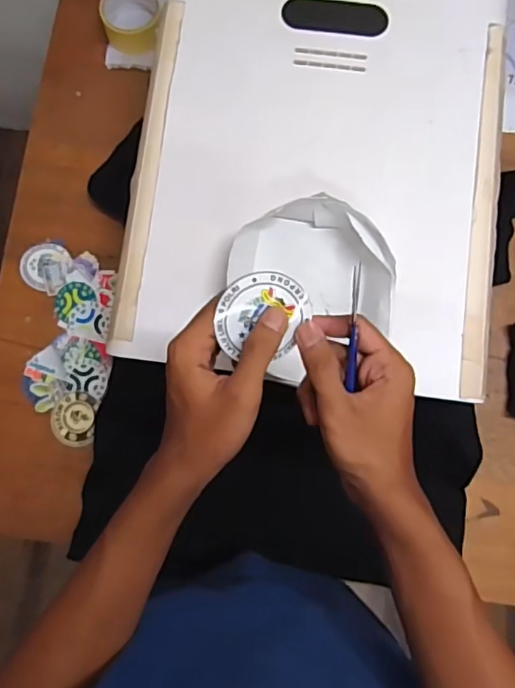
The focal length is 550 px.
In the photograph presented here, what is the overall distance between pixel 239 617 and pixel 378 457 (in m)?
0.183

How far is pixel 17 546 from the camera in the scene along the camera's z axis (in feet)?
4.781

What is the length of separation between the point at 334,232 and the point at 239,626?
14.98 inches

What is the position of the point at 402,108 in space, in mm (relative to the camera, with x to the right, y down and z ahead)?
(165, -269, 621)

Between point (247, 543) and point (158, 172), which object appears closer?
point (158, 172)

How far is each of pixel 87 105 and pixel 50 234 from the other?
0.200 meters

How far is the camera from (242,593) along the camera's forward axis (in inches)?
19.13

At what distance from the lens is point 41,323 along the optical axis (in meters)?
0.744

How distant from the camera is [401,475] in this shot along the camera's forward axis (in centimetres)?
37.7

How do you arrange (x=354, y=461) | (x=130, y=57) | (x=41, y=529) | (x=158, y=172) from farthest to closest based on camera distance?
(x=130, y=57) > (x=41, y=529) > (x=158, y=172) > (x=354, y=461)

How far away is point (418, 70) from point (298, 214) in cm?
23.1

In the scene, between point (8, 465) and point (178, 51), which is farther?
point (8, 465)

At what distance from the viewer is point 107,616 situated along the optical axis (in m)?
0.375

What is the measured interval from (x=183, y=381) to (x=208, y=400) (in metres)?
0.022

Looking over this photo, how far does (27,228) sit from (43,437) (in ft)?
0.946

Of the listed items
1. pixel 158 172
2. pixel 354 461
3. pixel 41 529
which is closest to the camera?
pixel 354 461

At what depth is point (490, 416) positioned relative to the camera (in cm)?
75.5

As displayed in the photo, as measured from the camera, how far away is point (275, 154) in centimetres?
62.5

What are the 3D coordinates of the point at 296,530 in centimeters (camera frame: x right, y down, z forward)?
(5.0, 24.2, 74.2)

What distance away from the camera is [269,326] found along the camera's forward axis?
36.8 cm

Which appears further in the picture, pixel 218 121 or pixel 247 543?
pixel 247 543

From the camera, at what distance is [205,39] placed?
2.026 feet

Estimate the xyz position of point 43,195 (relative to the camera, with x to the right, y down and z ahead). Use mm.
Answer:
(-300, -208, 751)
